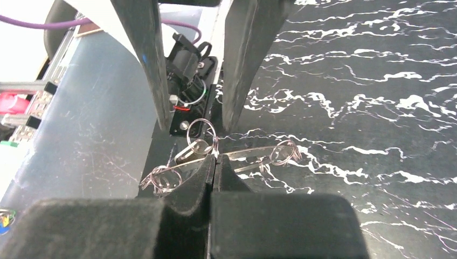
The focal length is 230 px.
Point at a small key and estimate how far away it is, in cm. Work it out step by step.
Position in the image: (186, 156)
Endpoints: (179, 164), (207, 143)
Size in the image = sqrt((207 - 179)^2 + (164 - 143)^2) = 35 px
Physical size ≈ 6.8 cm
Distance = focal length * physical size / size in the image = 230 * 6.8 / 35 = 44.7 cm
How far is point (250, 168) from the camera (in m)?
0.415
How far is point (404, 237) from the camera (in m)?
0.316
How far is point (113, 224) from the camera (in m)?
0.031
